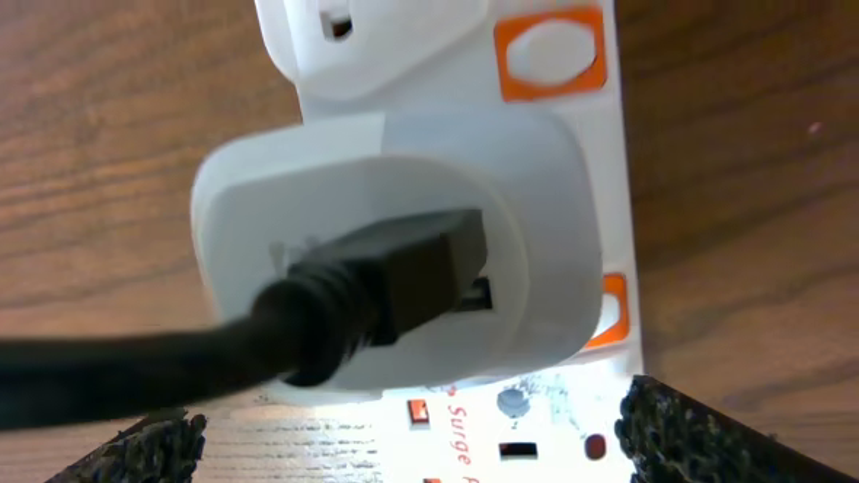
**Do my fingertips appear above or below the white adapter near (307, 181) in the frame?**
Below.

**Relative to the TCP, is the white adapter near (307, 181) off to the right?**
No.

